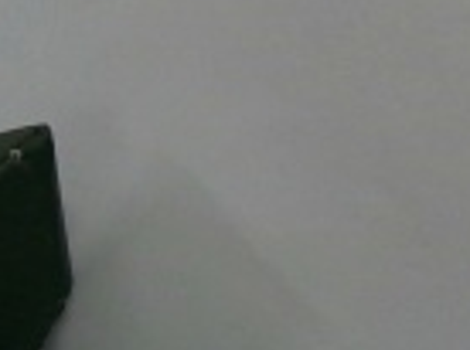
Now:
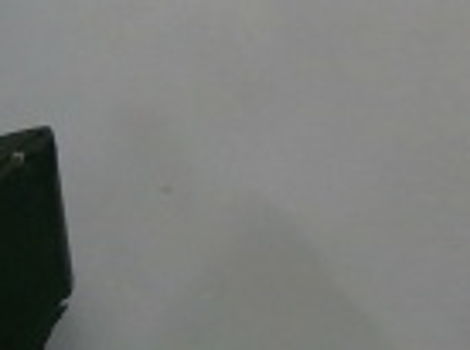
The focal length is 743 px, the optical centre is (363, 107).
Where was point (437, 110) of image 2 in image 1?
[335, 57]
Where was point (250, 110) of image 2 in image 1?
[116, 72]
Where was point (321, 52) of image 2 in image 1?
[200, 0]
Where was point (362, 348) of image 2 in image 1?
[244, 341]
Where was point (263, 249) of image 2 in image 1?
[129, 232]
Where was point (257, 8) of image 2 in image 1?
out of view
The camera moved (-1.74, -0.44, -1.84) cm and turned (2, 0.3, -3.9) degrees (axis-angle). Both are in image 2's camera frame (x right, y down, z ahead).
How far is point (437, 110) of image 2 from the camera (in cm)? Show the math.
In image 1: (335, 57)
Lens distortion: small
Corrected for the turn = (335, 57) rotated by (-2, -0.3, 3.9) degrees = (334, 81)
Disparity in x = 334 - 437 = -103 px
Pixels from centre = 334 - 363 = -29 px
Depth = (focal length * move right - pixels from centre * move ahead) / disparity = (743 * (-1.74) - (-29) * (-1.84)) / (-103) = (-1292.82 - 53.36) / (-103) = -1346.18 / (-103) = 13.1 cm
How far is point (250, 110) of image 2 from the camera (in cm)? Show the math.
In image 1: (116, 72)
Lens distortion: small
Corrected for the turn = (116, 72) rotated by (-2, -0.3, 3.9) degrees = (114, 81)
Disparity in x = 114 - 250 = -136 px
Pixels from centre = 114 - 363 = -249 px
Depth = (focal length * move right - pixels from centre * move ahead) / disparity = (743 * (-1.74) - (-249) * (-1.84)) / (-136) = (-1292.82 - 458.16) / (-136) = -1750.98 / (-136) = 12.9 cm
